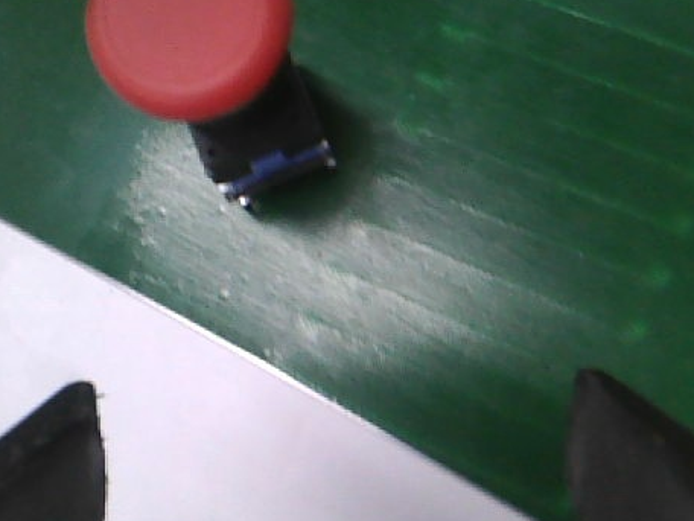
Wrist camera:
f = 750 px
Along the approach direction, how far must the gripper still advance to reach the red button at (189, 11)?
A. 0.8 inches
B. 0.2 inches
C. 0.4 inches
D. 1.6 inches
D. 1.6 inches
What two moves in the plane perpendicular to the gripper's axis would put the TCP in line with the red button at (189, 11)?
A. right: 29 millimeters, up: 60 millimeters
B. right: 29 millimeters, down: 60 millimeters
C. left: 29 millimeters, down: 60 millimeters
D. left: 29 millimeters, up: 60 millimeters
D. left: 29 millimeters, up: 60 millimeters
